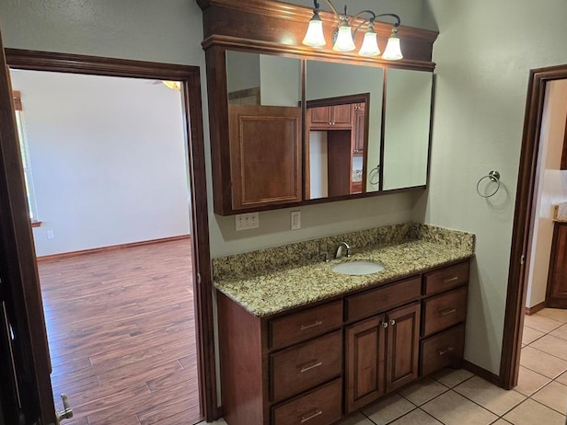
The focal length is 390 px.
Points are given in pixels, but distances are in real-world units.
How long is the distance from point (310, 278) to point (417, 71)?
1.53 meters

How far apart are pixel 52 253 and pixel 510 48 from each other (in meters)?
5.70

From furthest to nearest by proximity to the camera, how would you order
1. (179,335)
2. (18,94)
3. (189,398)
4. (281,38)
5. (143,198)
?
(143,198) → (18,94) → (179,335) → (189,398) → (281,38)

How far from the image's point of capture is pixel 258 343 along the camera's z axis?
183cm

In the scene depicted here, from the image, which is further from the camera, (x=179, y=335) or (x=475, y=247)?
(x=179, y=335)

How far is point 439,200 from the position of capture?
279 centimetres

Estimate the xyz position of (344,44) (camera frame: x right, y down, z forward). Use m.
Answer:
(0.32, -0.87, 2.06)

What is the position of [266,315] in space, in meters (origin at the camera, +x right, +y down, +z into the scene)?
(-0.08, 0.46, 1.76)

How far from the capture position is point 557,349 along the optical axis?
3032mm

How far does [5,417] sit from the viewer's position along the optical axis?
88 cm

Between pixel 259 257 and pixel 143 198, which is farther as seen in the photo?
pixel 143 198

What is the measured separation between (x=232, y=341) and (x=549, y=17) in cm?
240

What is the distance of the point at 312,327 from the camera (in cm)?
195

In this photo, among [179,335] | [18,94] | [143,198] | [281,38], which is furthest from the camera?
[143,198]

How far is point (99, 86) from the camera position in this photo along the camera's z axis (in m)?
5.46

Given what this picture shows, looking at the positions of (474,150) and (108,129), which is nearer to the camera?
(474,150)

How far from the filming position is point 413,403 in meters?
2.45

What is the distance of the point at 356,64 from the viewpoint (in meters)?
2.34

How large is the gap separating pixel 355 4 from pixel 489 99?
0.99m

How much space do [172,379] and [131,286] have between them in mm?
1990

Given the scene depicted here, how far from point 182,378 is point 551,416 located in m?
2.30

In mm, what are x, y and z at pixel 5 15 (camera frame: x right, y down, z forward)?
(-1071, -759, 1506)

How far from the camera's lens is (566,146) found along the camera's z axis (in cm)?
351
